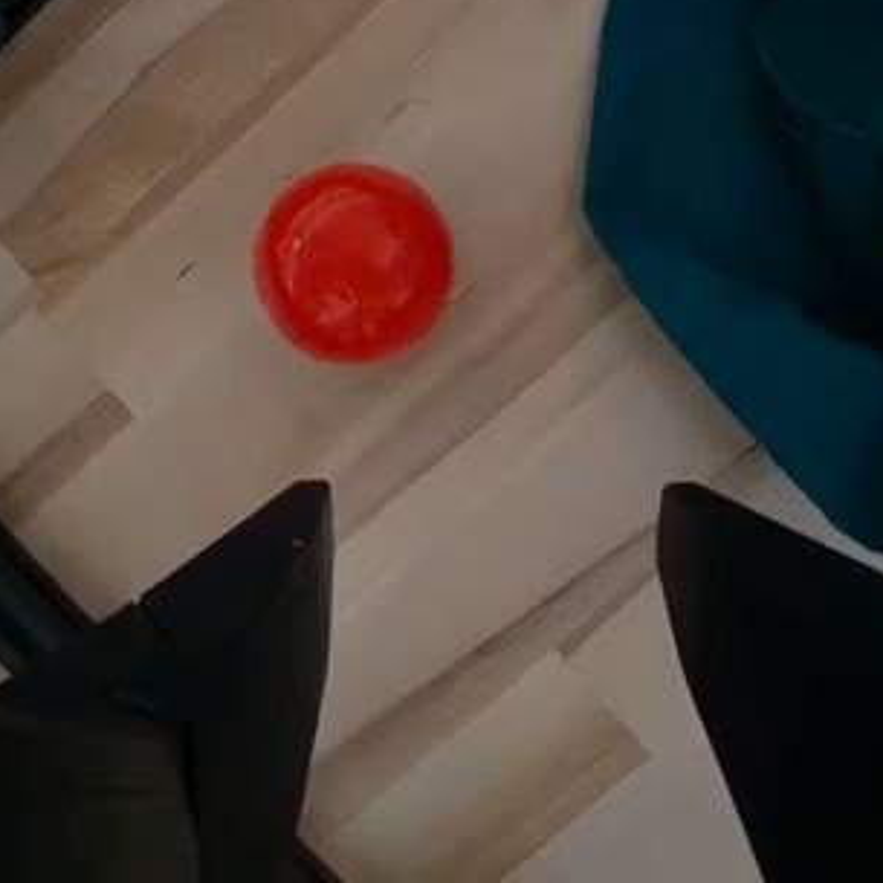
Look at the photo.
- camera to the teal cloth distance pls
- 25.1 cm
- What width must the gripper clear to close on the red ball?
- 5.2 cm
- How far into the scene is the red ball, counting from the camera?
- 24.5 cm
